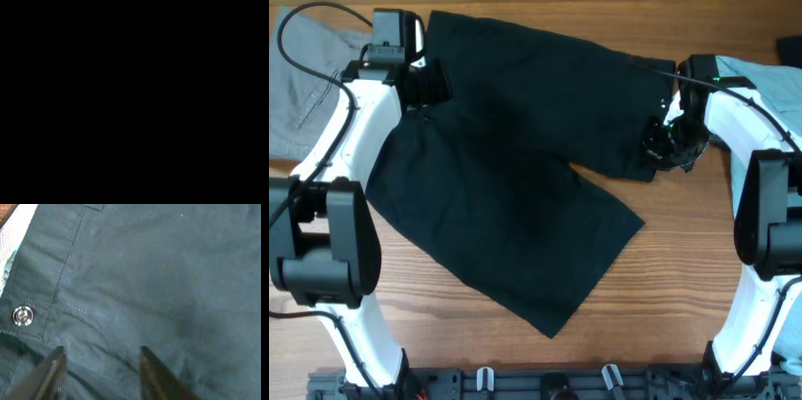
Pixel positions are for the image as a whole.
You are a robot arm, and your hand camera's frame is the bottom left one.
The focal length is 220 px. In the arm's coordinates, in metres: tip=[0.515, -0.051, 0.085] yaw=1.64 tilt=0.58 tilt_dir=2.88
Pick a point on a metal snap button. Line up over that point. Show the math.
Metal snap button: at (24, 314)
Where the gripper would land: (80, 328)
Error right in the picture ~ -0.046 m
Error up in the picture ~ 0.012 m
Picture right, in the arm's axes = (cos(yaw), sin(yaw)) = (cos(1.64), sin(1.64)) = (-0.069, 0.998)
Picture up, in the arm's axes = (-sin(yaw), cos(yaw)) = (-0.998, -0.069)
Move = error right * picture right + error up * picture up = -0.046 * (-0.069, 0.998) + 0.012 * (-0.998, -0.069) = (-0.009, -0.047) m
New position = tip + move = (0.515, -0.051) + (-0.009, -0.047) = (0.506, -0.098) m
Distance to move = sqrt((-0.009)**2 + (-0.047)**2) = 0.048 m
Lined up before the move (within 0.02 m)? 0.048 >= 0.02, so no
